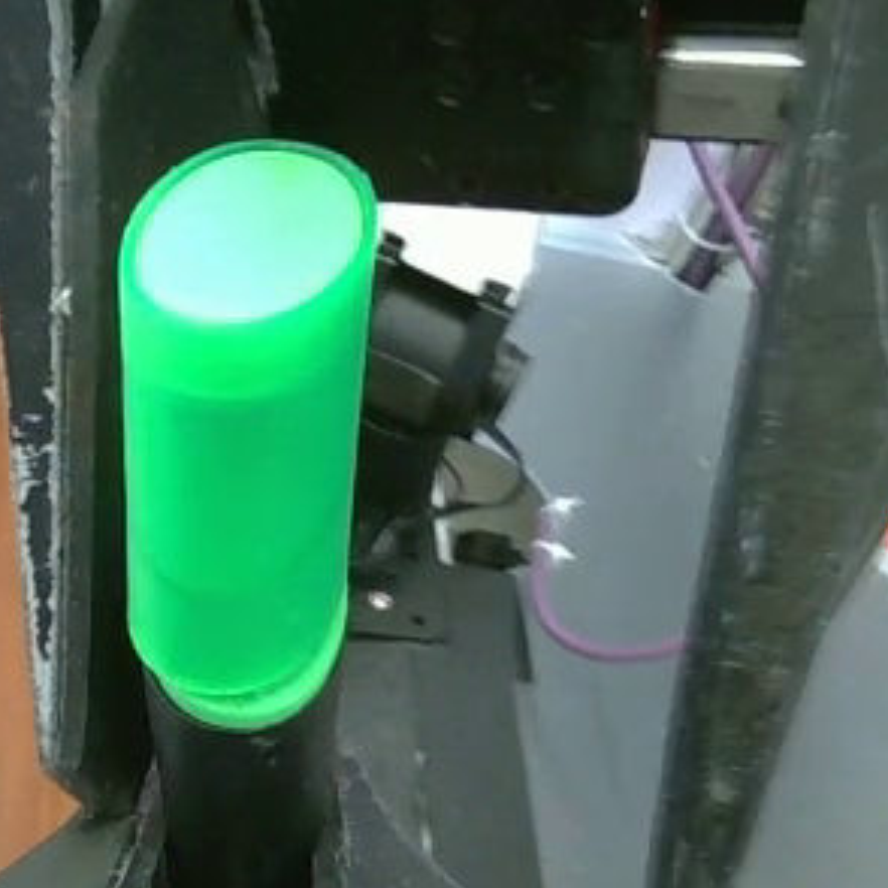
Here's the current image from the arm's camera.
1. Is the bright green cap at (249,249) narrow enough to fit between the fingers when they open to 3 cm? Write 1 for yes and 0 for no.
1
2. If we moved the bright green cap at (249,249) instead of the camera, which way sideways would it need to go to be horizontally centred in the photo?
Right.
